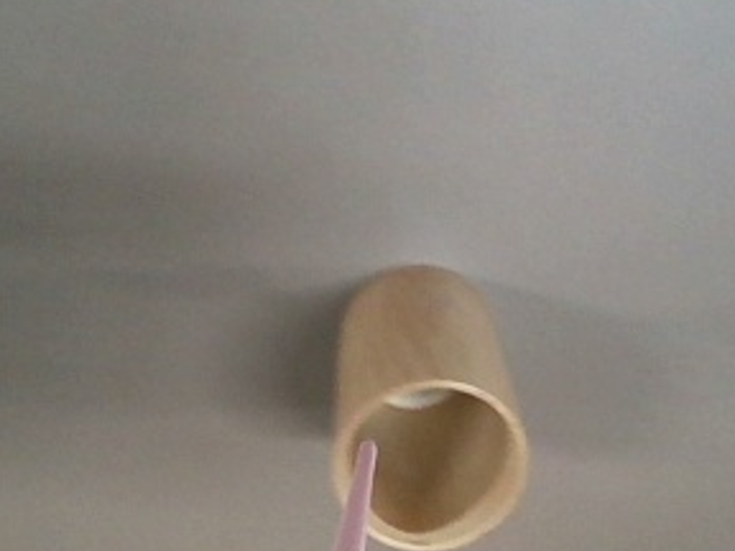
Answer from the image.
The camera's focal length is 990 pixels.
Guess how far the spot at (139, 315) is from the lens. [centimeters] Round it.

52 centimetres

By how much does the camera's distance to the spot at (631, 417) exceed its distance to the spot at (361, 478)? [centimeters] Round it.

29 centimetres

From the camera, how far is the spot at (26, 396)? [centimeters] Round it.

54 centimetres

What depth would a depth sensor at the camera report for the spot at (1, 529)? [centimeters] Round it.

57 centimetres

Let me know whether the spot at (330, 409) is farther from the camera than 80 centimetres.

no

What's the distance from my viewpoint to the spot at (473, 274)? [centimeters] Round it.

50 centimetres

